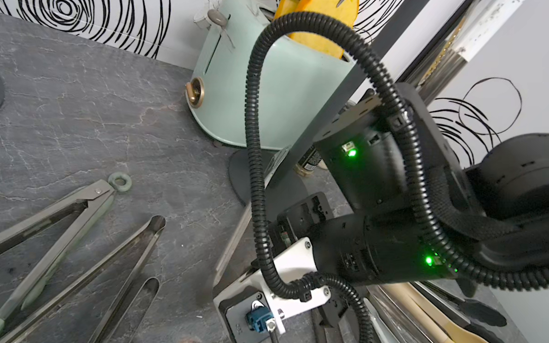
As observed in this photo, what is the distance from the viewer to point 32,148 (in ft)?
0.98

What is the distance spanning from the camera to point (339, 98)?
379 mm

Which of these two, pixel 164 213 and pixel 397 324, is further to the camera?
pixel 397 324

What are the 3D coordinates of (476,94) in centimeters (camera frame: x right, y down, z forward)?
(45.9, -16.3, 73.9)

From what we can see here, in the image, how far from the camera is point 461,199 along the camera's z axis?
18.2 centimetres

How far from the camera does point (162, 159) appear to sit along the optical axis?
383 mm

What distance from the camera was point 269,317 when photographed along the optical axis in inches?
8.71

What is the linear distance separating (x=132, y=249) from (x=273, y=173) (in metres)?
0.23

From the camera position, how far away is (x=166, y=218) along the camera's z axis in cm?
33.1

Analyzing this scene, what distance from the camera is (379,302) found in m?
0.42

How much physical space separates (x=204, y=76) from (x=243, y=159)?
0.12 metres

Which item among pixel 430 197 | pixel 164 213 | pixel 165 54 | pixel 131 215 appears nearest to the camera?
pixel 430 197

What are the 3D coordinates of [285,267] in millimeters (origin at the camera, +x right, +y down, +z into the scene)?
(8, 74, 249)

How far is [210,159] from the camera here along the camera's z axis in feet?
1.42

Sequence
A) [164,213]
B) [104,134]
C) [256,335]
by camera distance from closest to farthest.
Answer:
[256,335] < [164,213] < [104,134]

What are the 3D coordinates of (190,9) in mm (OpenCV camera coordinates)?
(-145, -258, 531)

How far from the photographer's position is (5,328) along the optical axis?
18.9 centimetres

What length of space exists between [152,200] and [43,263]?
124 millimetres

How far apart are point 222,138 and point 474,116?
0.62 metres

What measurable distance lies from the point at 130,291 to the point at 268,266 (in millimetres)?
142

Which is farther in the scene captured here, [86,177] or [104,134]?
[104,134]

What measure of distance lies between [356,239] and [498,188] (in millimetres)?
92

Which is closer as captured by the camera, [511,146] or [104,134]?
[511,146]
